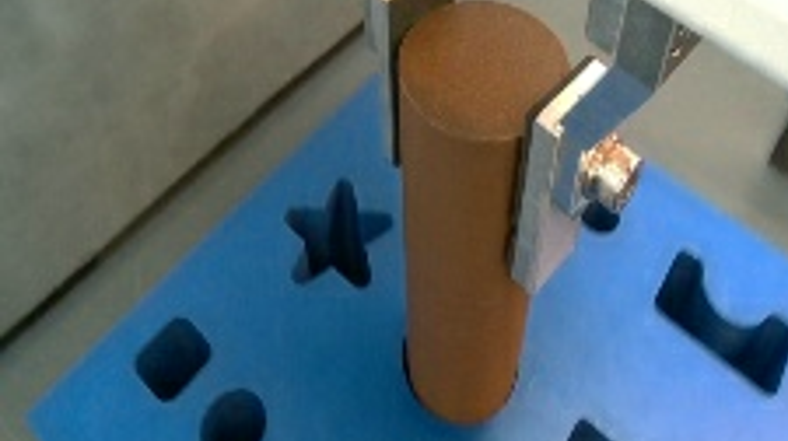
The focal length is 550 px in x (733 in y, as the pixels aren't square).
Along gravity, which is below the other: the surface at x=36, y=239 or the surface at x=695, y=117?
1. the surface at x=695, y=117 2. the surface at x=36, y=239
1. the surface at x=695, y=117
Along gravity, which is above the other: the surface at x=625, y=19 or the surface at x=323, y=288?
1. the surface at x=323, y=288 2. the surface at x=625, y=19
2. the surface at x=625, y=19
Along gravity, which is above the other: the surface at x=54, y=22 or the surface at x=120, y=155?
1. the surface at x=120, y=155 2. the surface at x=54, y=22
2. the surface at x=54, y=22
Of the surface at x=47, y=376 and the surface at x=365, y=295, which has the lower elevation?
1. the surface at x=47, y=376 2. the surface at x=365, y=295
1. the surface at x=47, y=376
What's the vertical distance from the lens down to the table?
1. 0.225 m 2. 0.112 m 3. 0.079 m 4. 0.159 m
1. 0.225 m
